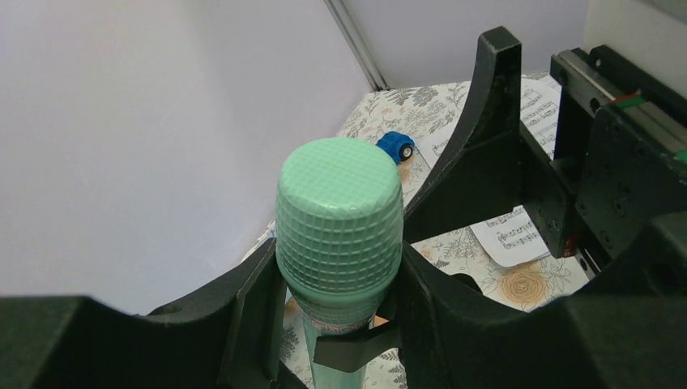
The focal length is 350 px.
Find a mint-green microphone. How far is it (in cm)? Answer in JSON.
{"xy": [339, 196], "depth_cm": 9.0}
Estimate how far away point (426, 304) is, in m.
0.083
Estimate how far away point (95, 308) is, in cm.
3.8
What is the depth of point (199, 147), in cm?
58.0
